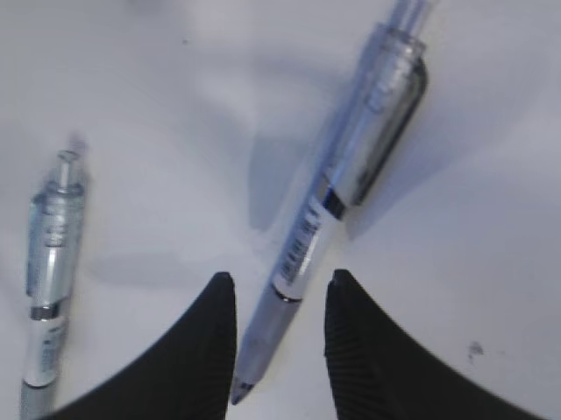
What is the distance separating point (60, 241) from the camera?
0.14 m

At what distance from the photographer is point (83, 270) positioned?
153 mm

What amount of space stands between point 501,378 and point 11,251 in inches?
7.04

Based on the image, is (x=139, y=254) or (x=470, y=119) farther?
(x=139, y=254)

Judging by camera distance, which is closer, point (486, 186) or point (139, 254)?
point (486, 186)

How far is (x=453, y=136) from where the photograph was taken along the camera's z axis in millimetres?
122

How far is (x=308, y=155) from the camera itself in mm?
128

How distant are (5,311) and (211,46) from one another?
13.0cm

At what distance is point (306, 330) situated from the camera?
15.4cm

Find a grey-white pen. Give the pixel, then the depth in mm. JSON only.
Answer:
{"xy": [302, 254], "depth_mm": 130}

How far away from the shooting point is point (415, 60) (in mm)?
108

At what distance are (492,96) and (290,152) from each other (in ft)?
0.19

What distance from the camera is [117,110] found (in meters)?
0.13

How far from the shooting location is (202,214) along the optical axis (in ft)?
0.46

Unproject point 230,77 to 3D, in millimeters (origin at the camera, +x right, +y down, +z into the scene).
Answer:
(-15, -33, 121)

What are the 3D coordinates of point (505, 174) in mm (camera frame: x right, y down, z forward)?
(64, -5, 125)
